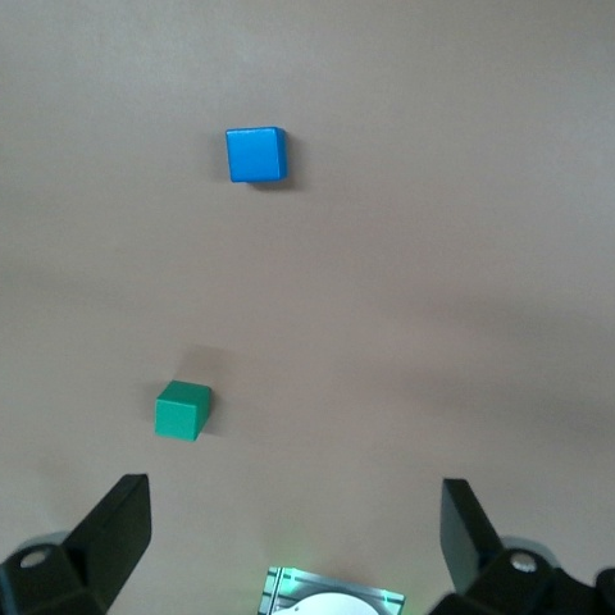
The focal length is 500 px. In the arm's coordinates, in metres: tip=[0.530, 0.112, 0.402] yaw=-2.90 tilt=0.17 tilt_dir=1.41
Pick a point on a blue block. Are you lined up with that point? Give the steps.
Blue block: pixel (256, 154)
Where the gripper would land: (344, 265)
Offset right in the picture ≈ -0.082 m
Offset up in the picture ≈ 0.118 m
Picture right, in the arm's axes = (cos(yaw), sin(yaw)) = (cos(-2.90), sin(-2.90)) = (-0.971, -0.239)
Picture up, in the arm's axes = (-sin(yaw), cos(yaw)) = (0.239, -0.971)
Move = offset right * picture right + offset up * picture up = -0.082 * (-0.971, -0.239) + 0.118 * (0.239, -0.971) = (0.108, -0.095) m
New position = tip + move = (0.530, 0.112) + (0.108, -0.095) = (0.638, 0.017) m
Length of the move = sqrt(0.108^2 + (-0.095)^2) = 0.144 m
Lined up (within 0.02 m)? 0.144 >= 0.02, so no
